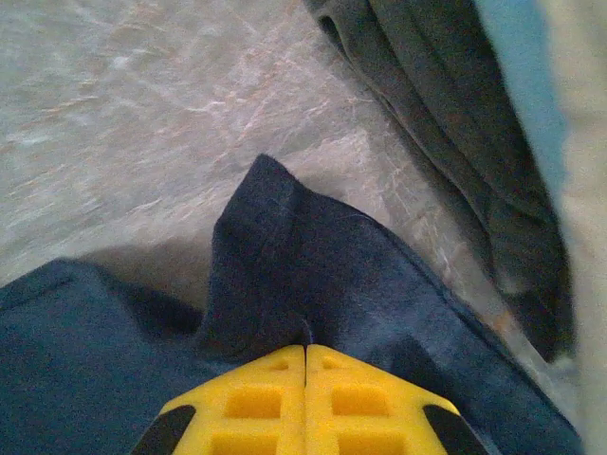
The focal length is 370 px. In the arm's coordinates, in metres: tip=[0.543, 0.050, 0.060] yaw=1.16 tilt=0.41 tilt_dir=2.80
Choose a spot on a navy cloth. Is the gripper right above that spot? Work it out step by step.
Navy cloth: at (275, 275)
Spot straight below the gripper: (311, 323)
Gap right in the image ≈ -0.013 m
Gap up in the image ≈ 0.016 m
Image right, in the arm's axes = (cos(yaw), sin(yaw)) = (cos(1.16), sin(1.16)) = (0.399, 0.917)
Image up, in the arm's axes = (-sin(yaw), cos(yaw)) = (-0.917, 0.399)
Move = gap right × image right + gap up × image up = -0.013 × (0.399, 0.917) + 0.016 × (-0.917, 0.399) = (-0.020, -0.006) m
Target = tip + move = (0.543, 0.050) + (-0.020, -0.006) = (0.523, 0.044) m
Distance to move = √((-0.020)² + (-0.006)²) = 0.021 m
Lined up (within 0.02 m)? 0.021 ≥ 0.02, so no
